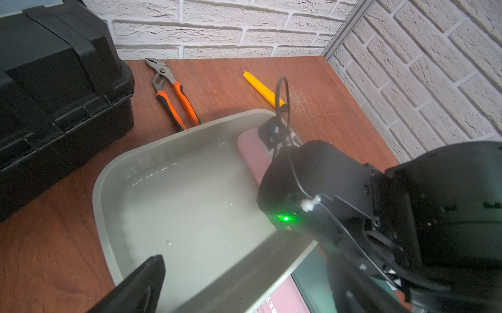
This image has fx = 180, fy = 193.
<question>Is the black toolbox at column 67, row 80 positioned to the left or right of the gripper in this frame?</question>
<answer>In this image, the black toolbox at column 67, row 80 sits on the gripper's left.</answer>
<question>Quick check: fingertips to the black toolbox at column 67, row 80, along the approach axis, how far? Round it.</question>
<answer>In the gripper's forward direction, the gap from the tips to the black toolbox at column 67, row 80 measures 13 cm.</answer>
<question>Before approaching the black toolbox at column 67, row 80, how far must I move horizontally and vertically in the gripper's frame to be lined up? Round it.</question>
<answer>The alignment correction needed for the black toolbox at column 67, row 80 in the tool frame is 18 cm left and 8 cm up.</answer>
